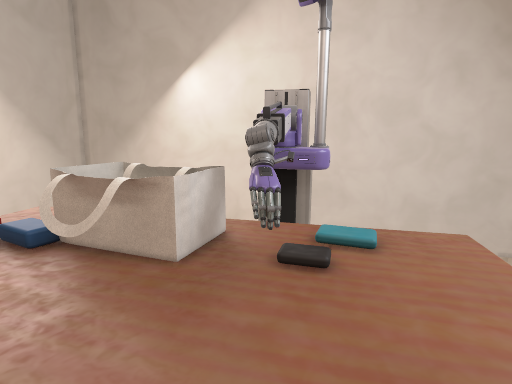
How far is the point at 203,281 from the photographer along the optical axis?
2.058ft

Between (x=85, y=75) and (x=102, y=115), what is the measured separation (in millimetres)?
453

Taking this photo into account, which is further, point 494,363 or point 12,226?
point 12,226

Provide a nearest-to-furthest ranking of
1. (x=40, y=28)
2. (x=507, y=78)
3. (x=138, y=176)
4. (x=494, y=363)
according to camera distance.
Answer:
(x=494, y=363) → (x=138, y=176) → (x=507, y=78) → (x=40, y=28)

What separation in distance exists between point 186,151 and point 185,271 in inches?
106.23

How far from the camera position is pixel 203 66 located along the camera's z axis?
10.020ft

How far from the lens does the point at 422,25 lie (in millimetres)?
2593

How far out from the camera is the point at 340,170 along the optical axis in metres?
2.934

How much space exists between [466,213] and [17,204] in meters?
3.974

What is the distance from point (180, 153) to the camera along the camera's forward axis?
3262 mm

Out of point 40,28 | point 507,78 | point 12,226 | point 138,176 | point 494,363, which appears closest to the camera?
point 494,363

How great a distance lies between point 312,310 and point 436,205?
8.988ft

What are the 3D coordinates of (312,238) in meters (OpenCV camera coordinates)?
(0.162, 0.134, 0.899)

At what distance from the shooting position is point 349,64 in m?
2.764

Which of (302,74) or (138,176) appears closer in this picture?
(138,176)

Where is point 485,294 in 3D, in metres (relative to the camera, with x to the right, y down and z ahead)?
(0.429, 0.192, 0.585)

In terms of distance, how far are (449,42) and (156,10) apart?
2.670m

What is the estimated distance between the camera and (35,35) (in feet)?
9.403

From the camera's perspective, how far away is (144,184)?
2.340 ft

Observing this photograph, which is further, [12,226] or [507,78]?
[507,78]

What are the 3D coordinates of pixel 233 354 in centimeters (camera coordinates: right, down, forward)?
(-3.0, 21.7, 41.8)

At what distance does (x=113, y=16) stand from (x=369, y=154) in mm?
2886

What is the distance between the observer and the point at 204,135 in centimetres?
317.1
